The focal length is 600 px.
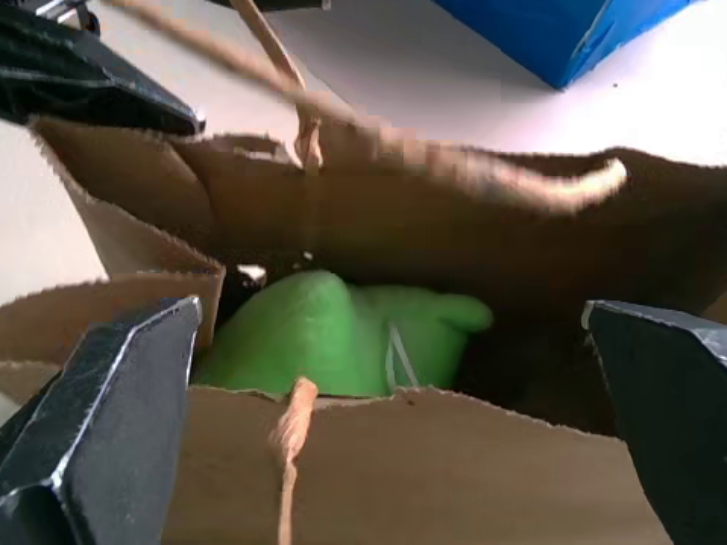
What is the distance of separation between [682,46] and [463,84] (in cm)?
21.2

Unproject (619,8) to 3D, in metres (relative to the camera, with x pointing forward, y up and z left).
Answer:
(0.375, 0.167, -0.162)

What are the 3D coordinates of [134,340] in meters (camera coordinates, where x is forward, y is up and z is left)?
(0.075, -0.009, 0.029)

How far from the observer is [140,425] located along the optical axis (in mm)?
74

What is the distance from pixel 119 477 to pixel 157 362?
0.057 ft

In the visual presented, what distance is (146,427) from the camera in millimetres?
75

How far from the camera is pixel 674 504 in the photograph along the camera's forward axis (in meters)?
0.081

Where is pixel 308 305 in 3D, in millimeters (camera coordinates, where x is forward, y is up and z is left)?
(165, -9, 15)

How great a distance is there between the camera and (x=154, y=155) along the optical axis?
0.455ft

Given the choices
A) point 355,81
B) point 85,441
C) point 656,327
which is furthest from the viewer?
point 355,81

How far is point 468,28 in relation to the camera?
425 millimetres

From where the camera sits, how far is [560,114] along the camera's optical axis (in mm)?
387

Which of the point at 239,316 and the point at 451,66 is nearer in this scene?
the point at 239,316

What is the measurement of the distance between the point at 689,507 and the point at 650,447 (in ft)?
0.033

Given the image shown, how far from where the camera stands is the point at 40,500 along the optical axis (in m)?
0.056

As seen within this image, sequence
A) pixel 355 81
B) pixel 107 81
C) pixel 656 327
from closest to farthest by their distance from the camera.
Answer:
1. pixel 656 327
2. pixel 107 81
3. pixel 355 81

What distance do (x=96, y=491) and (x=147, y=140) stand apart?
9.0cm

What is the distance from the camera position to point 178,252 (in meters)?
0.133

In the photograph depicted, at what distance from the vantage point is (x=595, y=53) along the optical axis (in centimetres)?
40.4

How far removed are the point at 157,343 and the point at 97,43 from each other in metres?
0.086

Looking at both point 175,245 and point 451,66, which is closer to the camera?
point 175,245

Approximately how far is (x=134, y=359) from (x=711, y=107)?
1.534 feet

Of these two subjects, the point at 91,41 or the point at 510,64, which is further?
the point at 510,64
